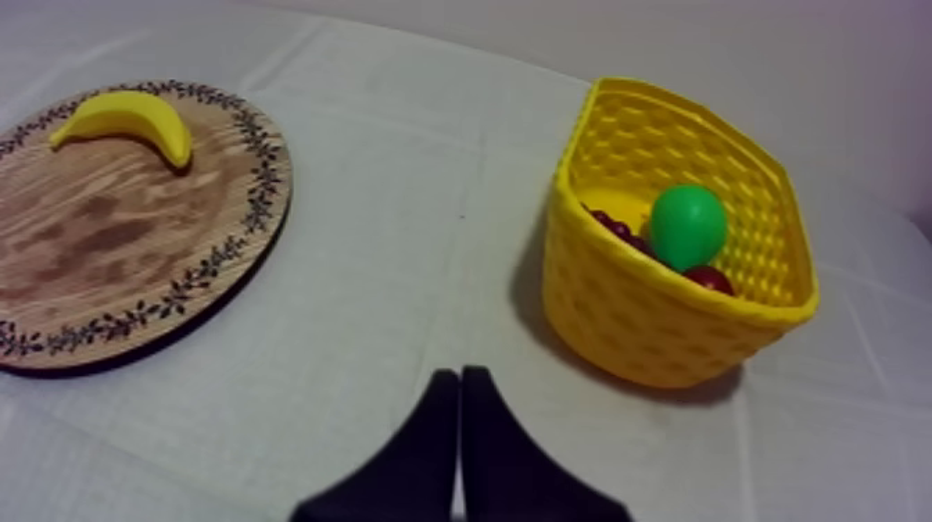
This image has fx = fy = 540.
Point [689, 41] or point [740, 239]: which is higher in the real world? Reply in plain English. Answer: It's point [689, 41].
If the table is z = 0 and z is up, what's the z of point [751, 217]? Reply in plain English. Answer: It's 2 inches up.
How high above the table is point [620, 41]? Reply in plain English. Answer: It's 2 inches up.
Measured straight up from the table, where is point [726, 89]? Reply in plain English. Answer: It's 2 inches up.
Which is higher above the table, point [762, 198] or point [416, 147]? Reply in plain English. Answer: Point [762, 198] is higher.
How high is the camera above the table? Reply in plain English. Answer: It's 10 inches up.
